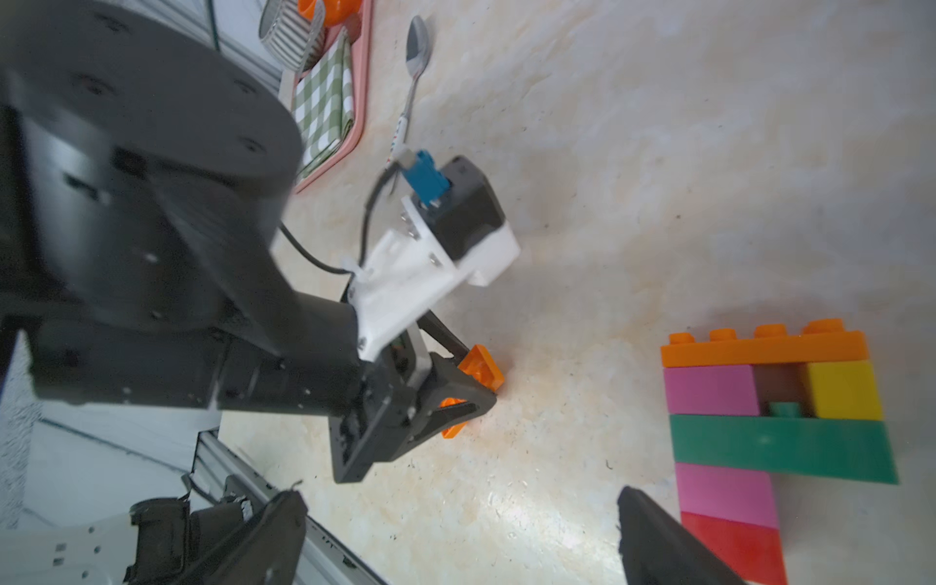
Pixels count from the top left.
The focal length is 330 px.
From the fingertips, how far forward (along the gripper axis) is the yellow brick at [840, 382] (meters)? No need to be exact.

Approx. 0.03 meters.

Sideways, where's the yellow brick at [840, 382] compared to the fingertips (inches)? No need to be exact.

5 inches right or so.

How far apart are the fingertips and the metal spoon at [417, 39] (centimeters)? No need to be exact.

About 41 centimeters from the metal spoon at [417, 39].

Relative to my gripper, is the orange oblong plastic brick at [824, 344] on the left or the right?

Should be right.

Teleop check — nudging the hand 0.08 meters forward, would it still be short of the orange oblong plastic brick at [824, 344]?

no

